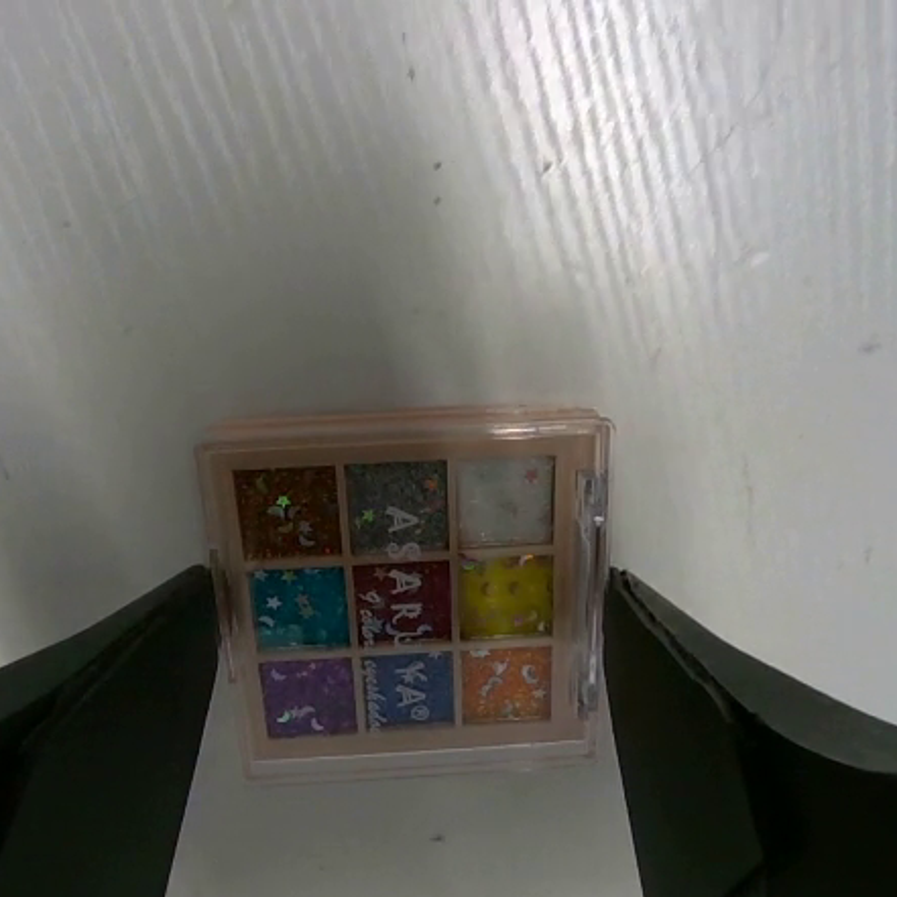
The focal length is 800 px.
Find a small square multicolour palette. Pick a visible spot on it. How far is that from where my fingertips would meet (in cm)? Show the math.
Where the fingertips would meet: at (412, 589), depth ≈ 14.9 cm
Small square multicolour palette: at (411, 560), depth ≈ 14.2 cm
Ahead = object depth - fingertip depth = 14.2 - 14.9 = -0.7 cm
Right of the fingertips ≈ 0.0 cm
Down from the fingertips ≈ -0.6 cm
Total distance = √(ahead² + right² + down²) = √((-0.7)² + 0.0² + (-0.6)²) = 0.9 cm
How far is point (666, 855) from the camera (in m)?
0.106
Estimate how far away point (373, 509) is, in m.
0.138
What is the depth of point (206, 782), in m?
0.169
